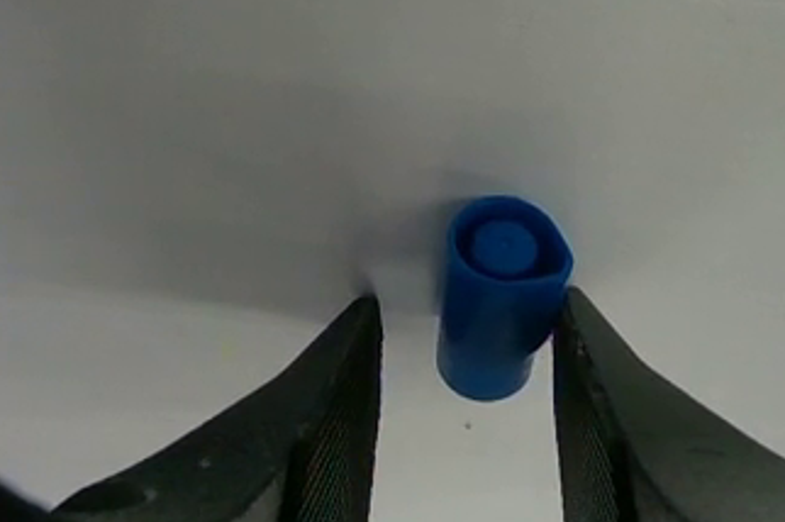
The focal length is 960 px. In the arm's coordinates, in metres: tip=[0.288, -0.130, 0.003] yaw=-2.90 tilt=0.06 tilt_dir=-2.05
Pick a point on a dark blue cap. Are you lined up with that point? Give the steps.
Dark blue cap: at (508, 252)
Where the gripper would land: (459, 309)
Gap right in the image ≈ 0.007 m
Gap up in the image ≈ 0.023 m
Image right, in the arm's axes = (cos(yaw), sin(yaw)) = (cos(-2.90), sin(-2.90)) = (-0.971, -0.239)
Image up, in the arm's axes = (-sin(yaw), cos(yaw)) = (0.239, -0.971)
Move = gap right · image right + gap up · image up = 0.007 · (-0.971, -0.239) + 0.023 · (0.239, -0.971) = (-0.001, -0.024) m
New position = tip + move = (0.288, -0.130) + (-0.001, -0.024) = (0.287, -0.154) m
Length of the move = √((-0.001)² + (-0.024)²) = 0.024 m
Lined up (within 0.02 m)? 0.024 ≥ 0.02, so no
